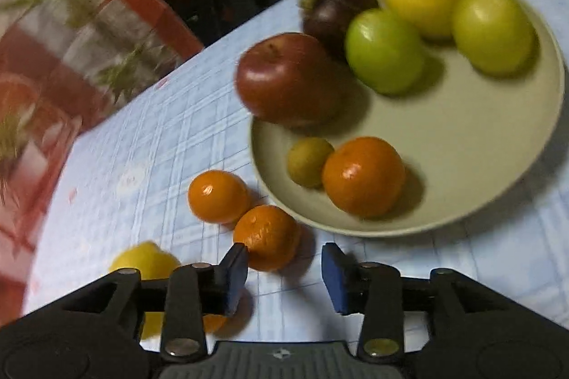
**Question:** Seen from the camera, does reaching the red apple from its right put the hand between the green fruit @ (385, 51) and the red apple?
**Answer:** yes

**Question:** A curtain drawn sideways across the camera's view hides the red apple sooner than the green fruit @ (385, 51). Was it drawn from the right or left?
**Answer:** left

